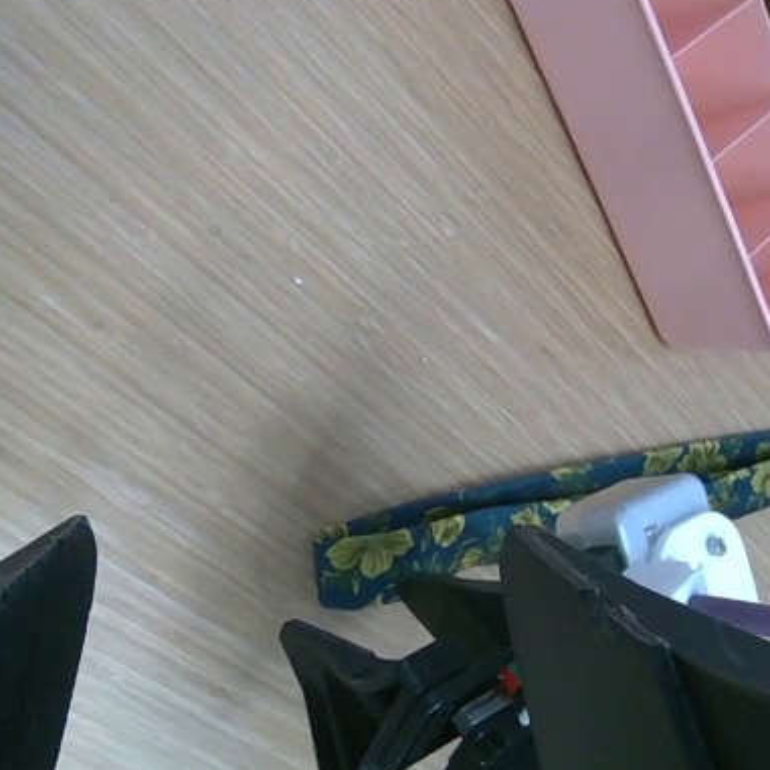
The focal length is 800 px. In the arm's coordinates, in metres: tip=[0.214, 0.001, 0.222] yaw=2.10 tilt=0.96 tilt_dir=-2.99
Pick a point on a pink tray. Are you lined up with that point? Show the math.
Pink tray: at (653, 45)
Where the gripper would land if lowered vertically: (74, 483)
Error right in the picture: about 0.259 m
Error up in the picture: about 0.211 m
Picture right, in the arm's axes = (cos(yaw), sin(yaw)) = (cos(2.10), sin(2.10)) = (-0.505, 0.863)
Picture up, in the arm's axes = (-sin(yaw), cos(yaw)) = (-0.863, -0.505)
Move = error right * picture right + error up * picture up = 0.259 * (-0.505, 0.863) + 0.211 * (-0.863, -0.505) = (-0.313, 0.117) m
Target = tip + move = (0.214, 0.001) + (-0.313, 0.117) = (-0.099, 0.118) m
Distance to move = sqrt((-0.313)^2 + 0.117^2) = 0.334 m
Lined up (within 0.02 m)? 0.334 >= 0.02, so no
